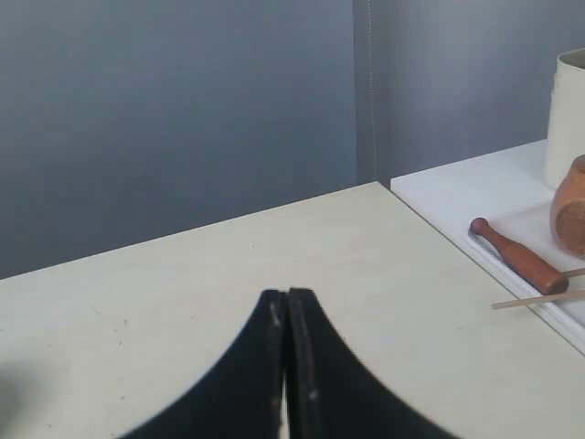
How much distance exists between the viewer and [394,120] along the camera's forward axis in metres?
1.093

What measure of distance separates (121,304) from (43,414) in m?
0.162

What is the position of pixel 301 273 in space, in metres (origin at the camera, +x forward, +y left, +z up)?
(0.608, -0.014, -0.097)

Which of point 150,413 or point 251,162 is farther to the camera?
point 251,162

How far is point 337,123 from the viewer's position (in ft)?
3.407

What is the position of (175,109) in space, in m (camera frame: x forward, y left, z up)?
(0.901, 0.229, 0.183)

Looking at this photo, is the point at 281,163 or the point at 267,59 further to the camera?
the point at 281,163

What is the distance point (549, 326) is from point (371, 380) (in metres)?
0.497

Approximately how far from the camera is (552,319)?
0.484m

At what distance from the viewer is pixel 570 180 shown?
541 mm

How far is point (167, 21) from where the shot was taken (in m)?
0.834

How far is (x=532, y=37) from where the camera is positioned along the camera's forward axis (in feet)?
3.634

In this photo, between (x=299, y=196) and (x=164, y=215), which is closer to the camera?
(x=164, y=215)

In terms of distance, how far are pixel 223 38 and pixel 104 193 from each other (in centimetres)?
39.0

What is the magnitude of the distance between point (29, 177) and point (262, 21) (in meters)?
0.537

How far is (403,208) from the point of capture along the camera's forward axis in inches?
28.22

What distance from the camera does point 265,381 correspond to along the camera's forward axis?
74mm

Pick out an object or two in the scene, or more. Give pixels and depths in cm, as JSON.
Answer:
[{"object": "wooden pestle", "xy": [517, 254], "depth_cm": 53.5}, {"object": "wooden pot", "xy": [571, 209], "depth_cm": 53.6}, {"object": "thin stick", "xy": [541, 298], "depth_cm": 48.8}, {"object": "pale cylinder", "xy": [567, 115], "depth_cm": 63.1}]
